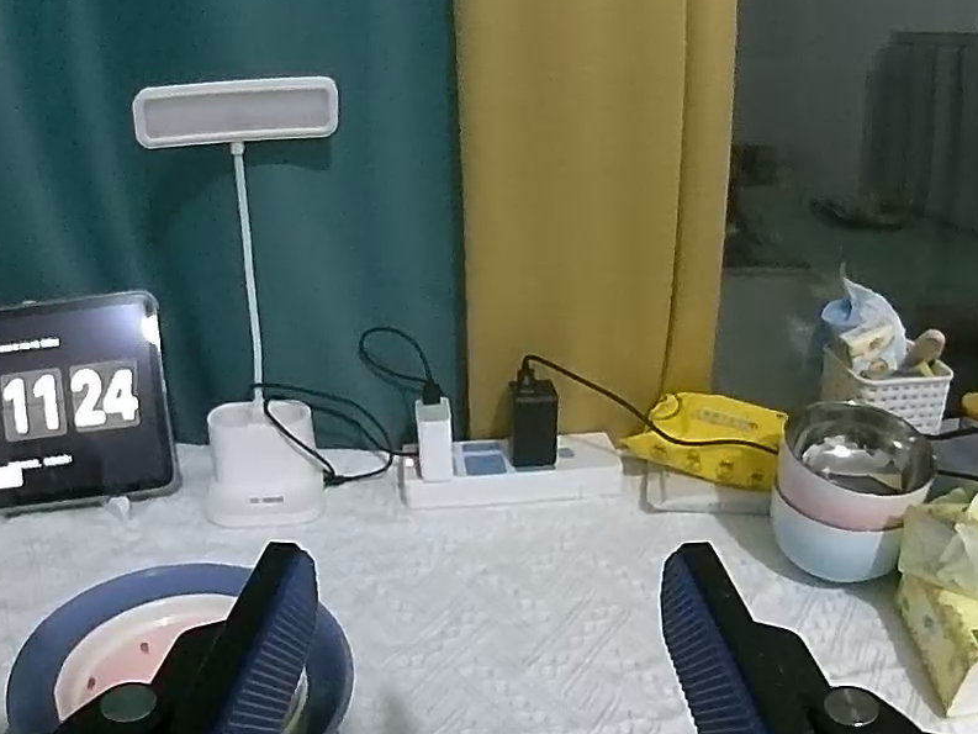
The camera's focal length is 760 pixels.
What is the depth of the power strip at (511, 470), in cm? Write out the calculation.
Actual size: about 18.8 cm
Opposite edges: (398, 479), (621, 463)
Size in the image = sqrt((621 - 398)^2 + (479 - 463)^2) = 224 px
Distance from the camera = focal length * actual size / size in the image = 760 * 18.8 / 224 = 63.8 cm
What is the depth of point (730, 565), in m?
0.53
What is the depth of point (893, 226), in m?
1.01
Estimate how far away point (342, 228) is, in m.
0.62
